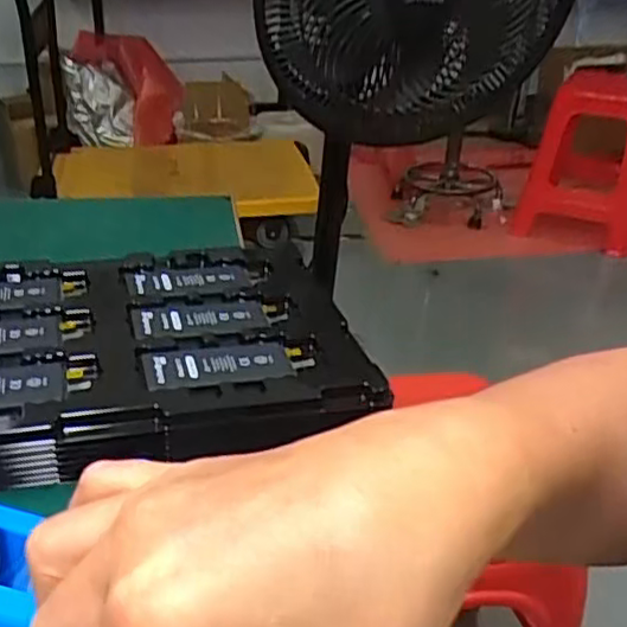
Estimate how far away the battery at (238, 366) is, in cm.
50.1
